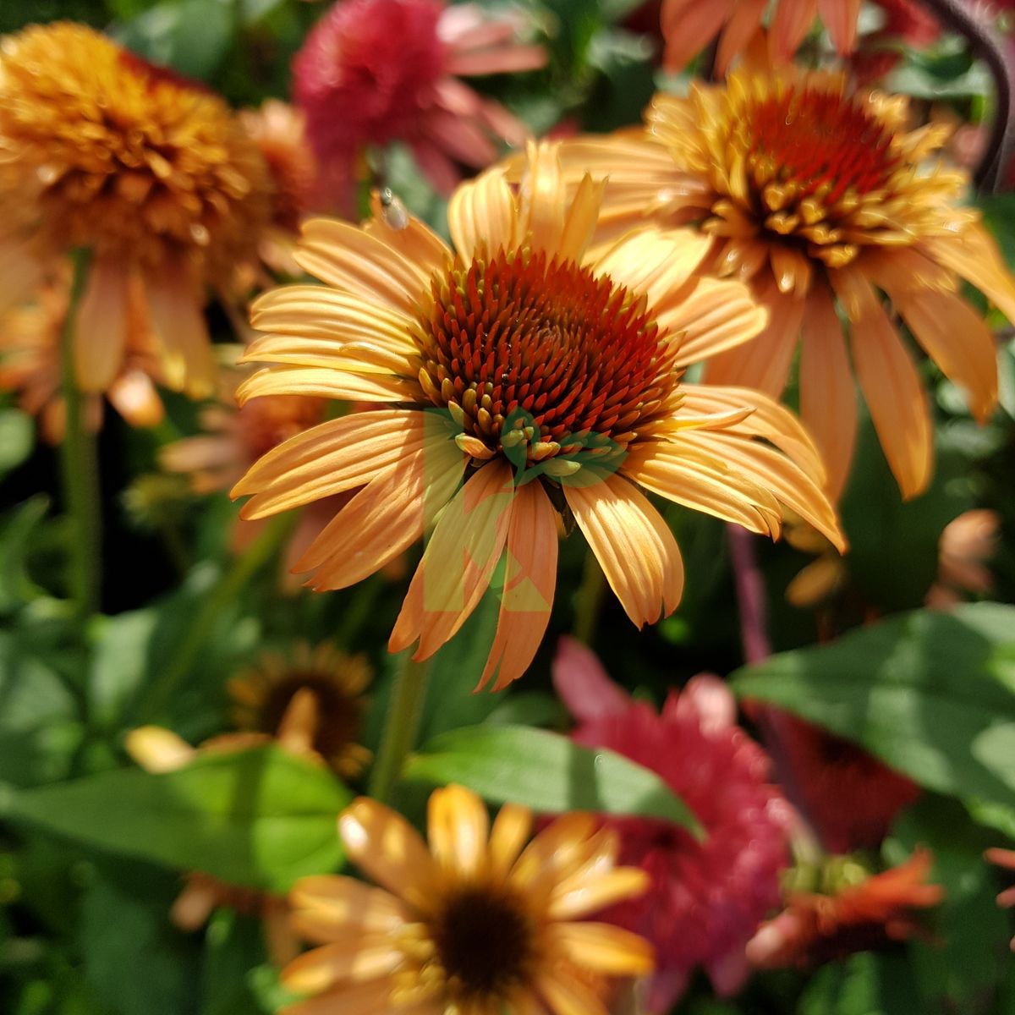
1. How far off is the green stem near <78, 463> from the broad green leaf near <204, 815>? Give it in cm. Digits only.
8.1
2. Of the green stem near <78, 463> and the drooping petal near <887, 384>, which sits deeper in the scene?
green stem
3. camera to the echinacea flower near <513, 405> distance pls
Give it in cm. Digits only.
18.9
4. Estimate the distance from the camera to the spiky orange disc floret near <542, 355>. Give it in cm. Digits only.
19.5
